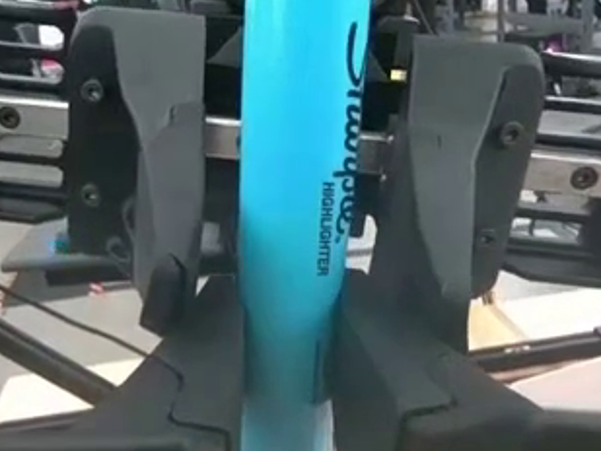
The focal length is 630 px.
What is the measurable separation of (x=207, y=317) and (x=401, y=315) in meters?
0.027

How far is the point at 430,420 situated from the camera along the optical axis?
0.063m

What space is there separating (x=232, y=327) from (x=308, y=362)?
0.018 m

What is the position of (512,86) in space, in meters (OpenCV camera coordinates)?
(0.044, -0.029, 0.138)

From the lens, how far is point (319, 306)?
0.310 feet

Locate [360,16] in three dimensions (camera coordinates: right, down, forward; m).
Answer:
(0.008, -0.027, 0.082)

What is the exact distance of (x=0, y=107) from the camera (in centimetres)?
14.7

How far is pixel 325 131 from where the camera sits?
8.5 centimetres

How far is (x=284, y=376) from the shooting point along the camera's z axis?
0.096 metres

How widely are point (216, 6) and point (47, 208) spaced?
65 mm

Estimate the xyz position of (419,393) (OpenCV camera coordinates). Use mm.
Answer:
(12, 17, 69)

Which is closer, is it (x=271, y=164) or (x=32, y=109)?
(x=271, y=164)

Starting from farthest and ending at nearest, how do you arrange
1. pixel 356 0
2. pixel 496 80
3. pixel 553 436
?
pixel 496 80 > pixel 356 0 > pixel 553 436

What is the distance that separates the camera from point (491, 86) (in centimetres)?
13.5

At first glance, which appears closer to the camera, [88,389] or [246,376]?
[246,376]

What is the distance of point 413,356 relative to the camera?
0.077 metres

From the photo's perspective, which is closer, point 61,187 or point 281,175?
point 281,175

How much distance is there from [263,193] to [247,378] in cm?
2.9

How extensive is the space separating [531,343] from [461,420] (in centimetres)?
68.2

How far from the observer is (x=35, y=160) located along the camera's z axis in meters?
0.154

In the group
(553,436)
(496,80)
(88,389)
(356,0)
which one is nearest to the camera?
(553,436)

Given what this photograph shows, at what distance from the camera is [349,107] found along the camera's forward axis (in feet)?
0.283

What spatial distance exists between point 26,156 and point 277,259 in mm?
96
